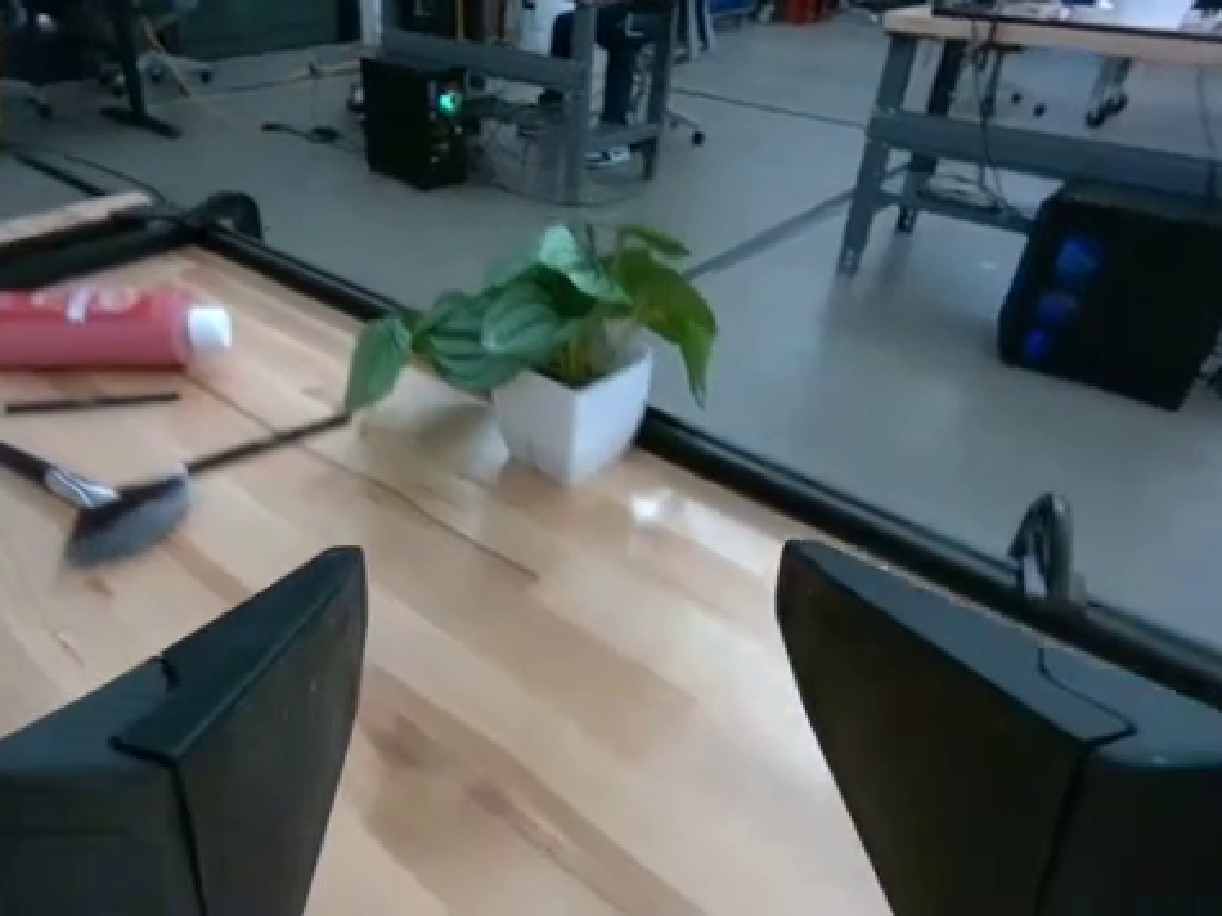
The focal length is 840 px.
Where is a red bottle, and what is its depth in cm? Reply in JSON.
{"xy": [73, 325], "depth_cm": 54.6}
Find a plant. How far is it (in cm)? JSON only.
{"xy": [554, 315], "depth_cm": 39.7}
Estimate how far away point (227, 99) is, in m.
5.027
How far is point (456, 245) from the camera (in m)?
3.158
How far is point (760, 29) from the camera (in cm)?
585.0
